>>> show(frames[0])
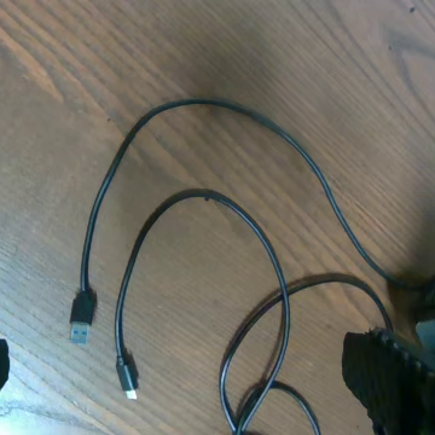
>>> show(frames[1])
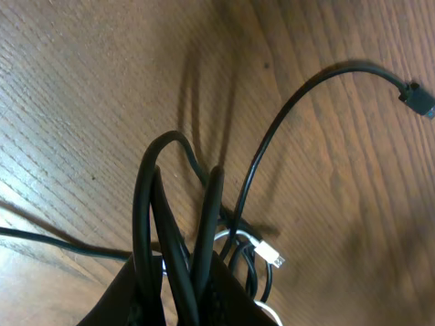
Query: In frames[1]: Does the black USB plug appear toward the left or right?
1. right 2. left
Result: 1
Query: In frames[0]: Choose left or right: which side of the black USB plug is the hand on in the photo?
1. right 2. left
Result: 1
